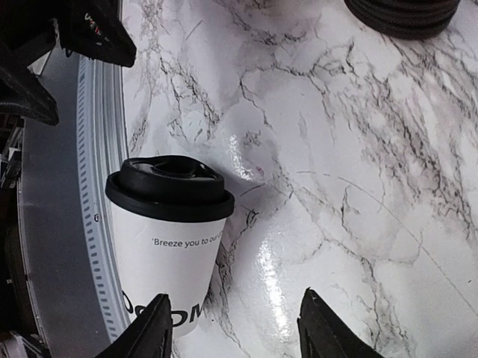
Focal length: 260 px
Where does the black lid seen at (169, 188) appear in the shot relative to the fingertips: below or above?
Above
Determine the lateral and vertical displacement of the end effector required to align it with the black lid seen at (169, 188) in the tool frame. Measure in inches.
Left 1.4 in / up 0.9 in
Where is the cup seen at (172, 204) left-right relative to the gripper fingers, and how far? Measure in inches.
Left 1.3 in
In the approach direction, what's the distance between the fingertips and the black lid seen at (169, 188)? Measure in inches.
2.4 in
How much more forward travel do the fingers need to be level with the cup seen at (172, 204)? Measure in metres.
0.055 m
